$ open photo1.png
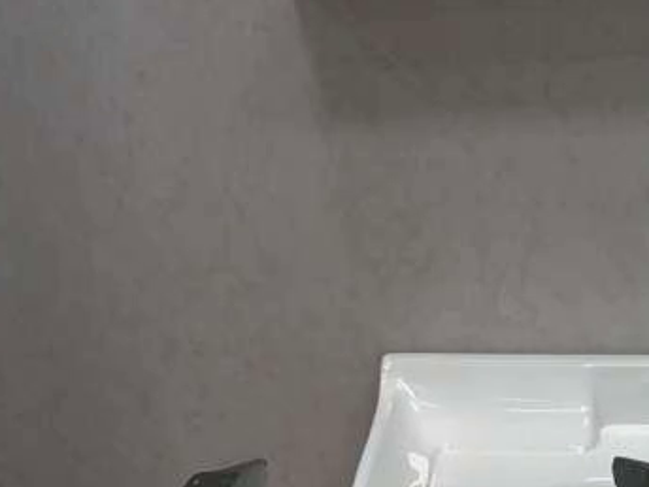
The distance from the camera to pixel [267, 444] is eighty-one centimetres.
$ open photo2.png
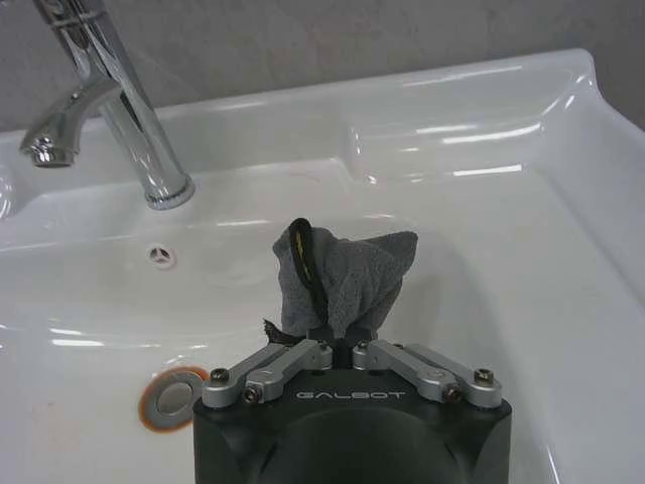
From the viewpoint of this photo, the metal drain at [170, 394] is thirty-seven centimetres away.
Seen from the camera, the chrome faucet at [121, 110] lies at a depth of thirty-two centimetres.
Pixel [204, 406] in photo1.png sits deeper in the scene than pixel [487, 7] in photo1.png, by fourteen centimetres.
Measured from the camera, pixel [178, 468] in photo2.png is thirty-two centimetres away.
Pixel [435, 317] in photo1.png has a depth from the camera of seventy-five centimetres.
